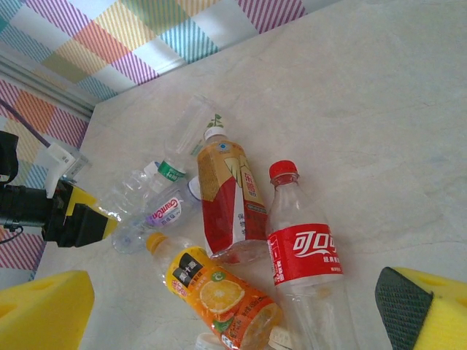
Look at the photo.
To hide the orange cap located at (155, 240), which half of the photo should you cover, the right or left?
Answer:
left
In a re-render with exponential distance fog, which would show weaker contrast, the orange cap located at (155, 240) or the orange juice bottle located at (237, 311)?
Answer:
the orange cap
Which would be the incorrect pick if the instruction was 'take the one on the right in this view', the orange juice bottle located at (237, 311) or the orange cap located at (155, 240)?
Answer:
the orange cap
Which of the orange juice bottle located at (237, 311) or the orange cap located at (155, 240) survives longer if the picture is cropped downward from its top?
Answer:
the orange juice bottle
To make 'the orange juice bottle located at (237, 311) is ___ the camera than the orange cap located at (155, 240)' true, which would you put in the blank, farther from or closer to?
Answer:
closer to
